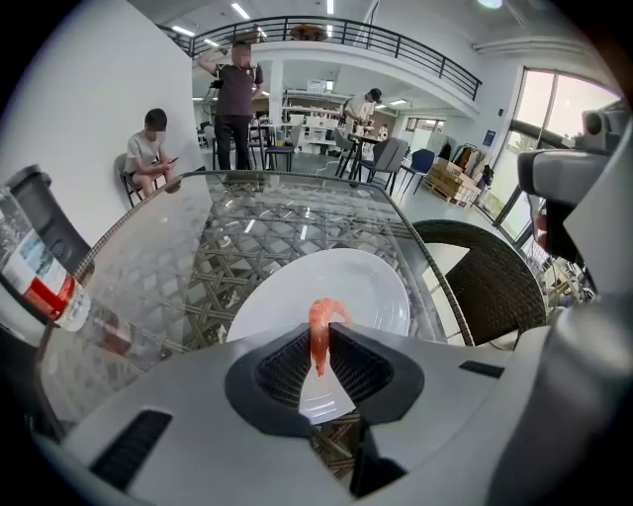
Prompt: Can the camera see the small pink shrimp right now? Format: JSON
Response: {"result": true}

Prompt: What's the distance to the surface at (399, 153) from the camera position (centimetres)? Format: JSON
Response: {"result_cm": 130.2}

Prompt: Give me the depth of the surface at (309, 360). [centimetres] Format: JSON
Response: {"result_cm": 9.8}

